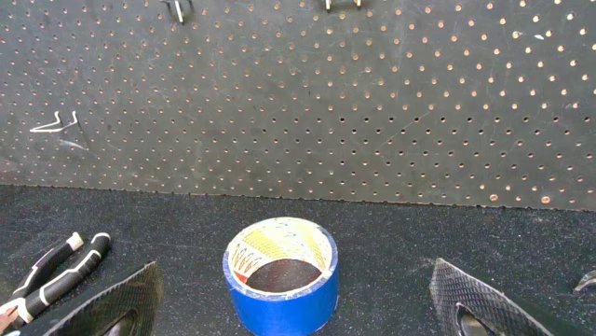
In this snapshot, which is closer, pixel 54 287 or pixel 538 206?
pixel 54 287

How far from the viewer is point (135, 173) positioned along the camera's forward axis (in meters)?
0.419

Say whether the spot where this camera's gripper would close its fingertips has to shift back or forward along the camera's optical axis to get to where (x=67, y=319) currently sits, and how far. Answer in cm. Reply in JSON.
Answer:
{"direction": "back", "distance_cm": 3.6}

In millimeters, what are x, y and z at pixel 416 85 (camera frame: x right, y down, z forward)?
(120, -85, 302)

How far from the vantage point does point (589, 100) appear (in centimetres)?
27.9

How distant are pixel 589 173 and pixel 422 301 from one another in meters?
0.226

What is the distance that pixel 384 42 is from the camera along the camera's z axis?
0.292m

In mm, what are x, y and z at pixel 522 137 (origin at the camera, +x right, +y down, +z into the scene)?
(228, -33, 304)

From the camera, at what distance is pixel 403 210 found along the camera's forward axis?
13.85 inches

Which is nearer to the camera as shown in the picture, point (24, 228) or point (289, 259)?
point (289, 259)

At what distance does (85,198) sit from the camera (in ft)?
1.409

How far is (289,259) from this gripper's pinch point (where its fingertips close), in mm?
207

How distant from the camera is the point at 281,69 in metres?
0.321

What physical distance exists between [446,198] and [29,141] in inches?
22.22

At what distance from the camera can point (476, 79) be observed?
290 mm

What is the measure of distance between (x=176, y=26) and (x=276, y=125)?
5.84 inches

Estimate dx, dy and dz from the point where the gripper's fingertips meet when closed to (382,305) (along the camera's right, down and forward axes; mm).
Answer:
(71, 81, 152)

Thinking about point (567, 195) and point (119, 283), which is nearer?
point (119, 283)

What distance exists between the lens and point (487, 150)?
0.316m

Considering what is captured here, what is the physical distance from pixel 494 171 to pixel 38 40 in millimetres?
544

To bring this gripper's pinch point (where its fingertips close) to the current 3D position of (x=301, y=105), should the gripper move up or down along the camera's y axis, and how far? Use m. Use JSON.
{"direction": "up", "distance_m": 0.102}

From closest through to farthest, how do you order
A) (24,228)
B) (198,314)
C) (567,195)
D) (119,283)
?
1. (119,283)
2. (198,314)
3. (567,195)
4. (24,228)

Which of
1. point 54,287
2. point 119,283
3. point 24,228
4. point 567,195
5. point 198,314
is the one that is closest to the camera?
point 119,283

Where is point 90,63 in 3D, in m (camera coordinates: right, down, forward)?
(-0.245, -0.129, 0.361)

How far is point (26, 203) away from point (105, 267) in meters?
0.229

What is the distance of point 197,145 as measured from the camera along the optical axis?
38.1 cm

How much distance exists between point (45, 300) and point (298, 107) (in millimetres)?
300
